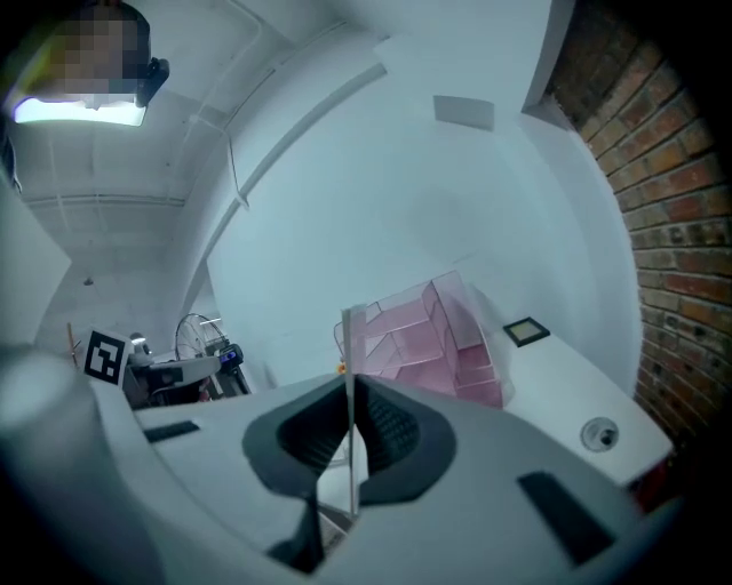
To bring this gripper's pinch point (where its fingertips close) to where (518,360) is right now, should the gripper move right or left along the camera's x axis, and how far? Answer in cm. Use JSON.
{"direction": "right", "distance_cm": 41.5}

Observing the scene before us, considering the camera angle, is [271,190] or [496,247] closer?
[496,247]

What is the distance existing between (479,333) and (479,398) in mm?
312

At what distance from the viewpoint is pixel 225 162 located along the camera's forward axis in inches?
40.95

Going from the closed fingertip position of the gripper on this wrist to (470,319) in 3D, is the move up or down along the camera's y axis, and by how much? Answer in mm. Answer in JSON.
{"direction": "down", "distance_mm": 39}

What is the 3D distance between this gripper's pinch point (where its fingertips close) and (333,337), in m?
0.777

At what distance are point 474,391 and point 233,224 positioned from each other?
1671 millimetres

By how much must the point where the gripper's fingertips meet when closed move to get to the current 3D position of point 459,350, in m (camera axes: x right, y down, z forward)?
(0.352, 0.152, 0.446)

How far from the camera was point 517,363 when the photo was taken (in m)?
0.334

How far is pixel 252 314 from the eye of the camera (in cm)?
115.7

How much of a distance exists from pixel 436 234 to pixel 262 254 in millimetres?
1001

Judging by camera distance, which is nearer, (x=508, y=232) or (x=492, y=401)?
(x=492, y=401)

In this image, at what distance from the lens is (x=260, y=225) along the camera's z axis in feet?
3.208

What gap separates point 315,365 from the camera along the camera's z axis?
3.082 ft

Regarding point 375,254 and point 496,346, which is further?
point 375,254

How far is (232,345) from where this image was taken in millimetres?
988

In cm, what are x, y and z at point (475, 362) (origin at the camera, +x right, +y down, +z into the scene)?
(34.8, 21.6, 45.7)

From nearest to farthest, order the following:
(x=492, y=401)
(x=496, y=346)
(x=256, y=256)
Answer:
(x=492, y=401) → (x=496, y=346) → (x=256, y=256)

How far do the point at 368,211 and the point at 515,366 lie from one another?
721 mm

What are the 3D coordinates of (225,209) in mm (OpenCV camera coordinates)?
(-1074, -657, 1068)

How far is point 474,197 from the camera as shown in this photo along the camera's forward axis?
0.500 metres

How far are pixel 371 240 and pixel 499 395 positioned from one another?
0.645m

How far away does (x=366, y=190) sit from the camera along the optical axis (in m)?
0.663

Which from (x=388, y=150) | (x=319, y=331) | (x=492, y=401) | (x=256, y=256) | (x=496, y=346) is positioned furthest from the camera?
(x=256, y=256)

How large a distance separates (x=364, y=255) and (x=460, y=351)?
526 mm

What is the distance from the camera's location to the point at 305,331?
3.048 feet

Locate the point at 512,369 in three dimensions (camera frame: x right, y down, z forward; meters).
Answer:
(0.374, 0.191, 0.327)
